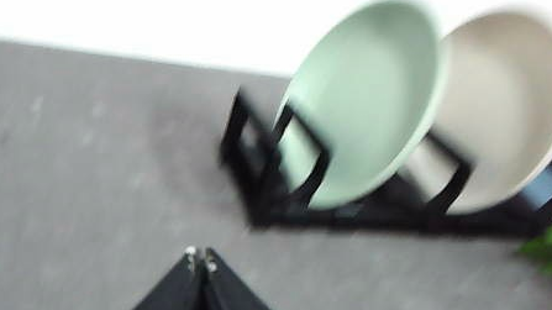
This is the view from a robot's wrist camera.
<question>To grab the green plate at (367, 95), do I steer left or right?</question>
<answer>right</answer>
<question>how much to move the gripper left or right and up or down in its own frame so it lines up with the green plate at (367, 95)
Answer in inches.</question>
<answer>6.2 to the right, then 2.5 down</answer>
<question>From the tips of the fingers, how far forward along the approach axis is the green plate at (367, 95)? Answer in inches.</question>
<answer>15.8</answer>
